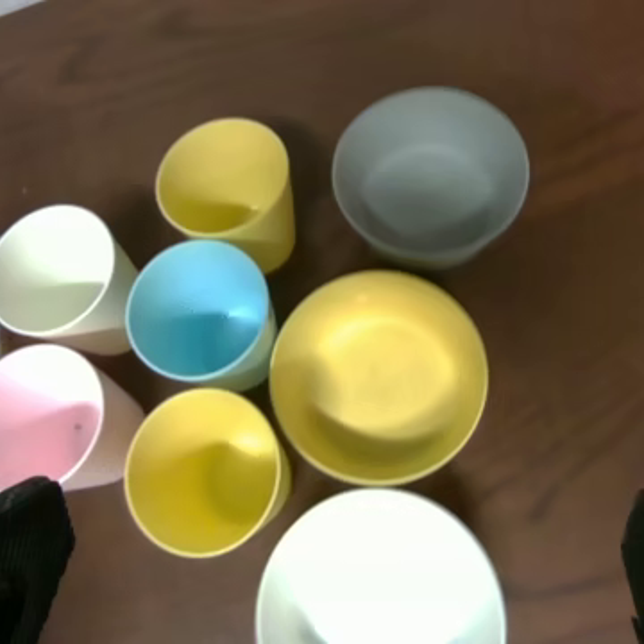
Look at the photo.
Prompt: Is the yellow bowl @ (x=381, y=355) past the 20 in mark from the gripper's fingertips when measured in a straight line?
A. No
B. Yes
Response: A. No

Prompt: To get to the white bowl @ (x=381, y=578), must the yellow cup @ (x=222, y=176) move right or left in the picture?
A. right
B. left
Response: A. right

Prompt: In the picture, would the pink cup @ (x=54, y=419) be moved right or left to get to the white bowl @ (x=381, y=578)?
A. right
B. left
Response: A. right

Prompt: Which vertical direction in the frame gets the pink cup @ (x=54, y=419) over to the white bowl @ (x=381, y=578)?
A. down
B. up
Response: A. down

Prompt: is the pink cup @ (x=54, y=419) down or up from the yellow cup @ (x=222, y=176) in the photo? select one
A. down
B. up
Response: A. down

